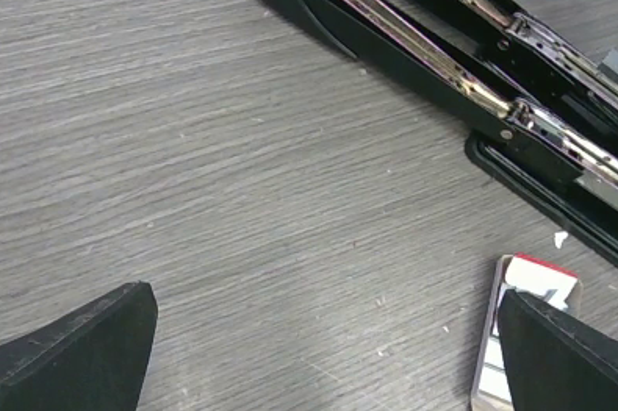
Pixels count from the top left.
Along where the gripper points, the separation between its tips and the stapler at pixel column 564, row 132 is 14 centimetres.
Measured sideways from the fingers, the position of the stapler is 11 centimetres to the right.
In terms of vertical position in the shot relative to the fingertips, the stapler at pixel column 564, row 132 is further up.
